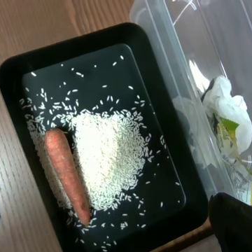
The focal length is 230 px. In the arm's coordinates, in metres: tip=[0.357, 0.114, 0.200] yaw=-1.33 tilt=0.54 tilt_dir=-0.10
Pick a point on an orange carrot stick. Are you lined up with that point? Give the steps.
Orange carrot stick: at (69, 176)
Where the gripper would land: (72, 161)
Error right in the picture ~ -0.002 m
Error up in the picture ~ -0.017 m
Picture right, in the arm's axes = (cos(yaw), sin(yaw)) = (cos(-1.33), sin(-1.33)) = (0.238, -0.971)
Picture up, in the arm's axes = (-sin(yaw), cos(yaw)) = (0.971, 0.238)
Move = error right * picture right + error up * picture up = -0.002 * (0.238, -0.971) + (-0.017) * (0.971, 0.238) = (-0.017, -0.002) m
New position = tip + move = (0.357, 0.114) + (-0.017, -0.002) = (0.340, 0.112) m
Distance to move = sqrt((-0.017)**2 + (-0.002)**2) = 0.017 m
Lined up (within 0.02 m)? 0.017 < 0.02, so yes
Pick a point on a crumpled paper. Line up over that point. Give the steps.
Crumpled paper: at (227, 108)
Where the gripper would land: (72, 161)
Error right in the picture ~ 0.208 m
Error up in the picture ~ 0.070 m
Picture right, in the arm's axes = (cos(yaw), sin(yaw)) = (cos(-1.33), sin(-1.33)) = (0.238, -0.971)
Picture up, in the arm's axes = (-sin(yaw), cos(yaw)) = (0.971, 0.238)
Move = error right * picture right + error up * picture up = 0.208 * (0.238, -0.971) + 0.070 * (0.971, 0.238) = (0.117, -0.185) m
New position = tip + move = (0.357, 0.114) + (0.117, -0.185) = (0.474, -0.071) m
Distance to move = sqrt(0.117**2 + (-0.185)**2) = 0.219 m
Already lined up (within 0.02 m)? 0.219 >= 0.02, so no
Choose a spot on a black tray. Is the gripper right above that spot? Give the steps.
Black tray: at (13, 73)
Where the gripper would land: (72, 161)
Error right in the picture ~ -0.073 m
Error up in the picture ~ 0.109 m
Picture right, in the arm's axes = (cos(yaw), sin(yaw)) = (cos(-1.33), sin(-1.33)) = (0.238, -0.971)
Picture up, in the arm's axes = (-sin(yaw), cos(yaw)) = (0.971, 0.238)
Move = error right * picture right + error up * picture up = -0.073 * (0.238, -0.971) + 0.109 * (0.971, 0.238) = (0.088, 0.097) m
New position = tip + move = (0.357, 0.114) + (0.088, 0.097) = (0.445, 0.211) m
Distance to move = sqrt(0.088**2 + 0.097**2) = 0.131 m
Lined up (within 0.02 m)? 0.131 >= 0.02, so no
